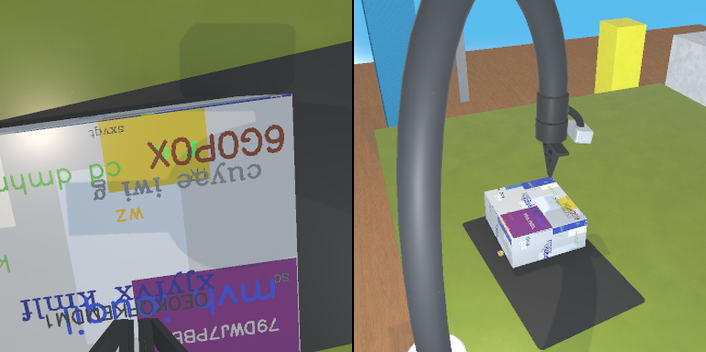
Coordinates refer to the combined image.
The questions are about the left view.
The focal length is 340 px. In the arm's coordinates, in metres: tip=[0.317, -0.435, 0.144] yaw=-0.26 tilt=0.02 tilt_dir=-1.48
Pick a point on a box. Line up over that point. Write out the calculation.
Box: at (114, 228)
Spot straight below the gripper: (131, 228)
Offset right in the picture ≈ -0.007 m
Offset up in the picture ≈ 0.000 m
Picture right, in the arm's axes = (cos(yaw), sin(yaw)) = (cos(-0.26), sin(-0.26)) = (0.966, -0.257)
Picture up, in the arm's axes = (-sin(yaw), cos(yaw)) = (0.257, 0.966)
Move = offset right × picture right + offset up × picture up = -0.007 × (0.966, -0.257) + 0.000 × (0.257, 0.966) = (-0.007, 0.002) m
Goal = tip + move = (0.317, -0.435) + (-0.007, 0.002) = (0.310, -0.433) m
Distance to move = √((-0.007)² + 0.002²) = 0.007 m
Already lined up (within 0.02 m)? 0.007 < 0.02, so yes
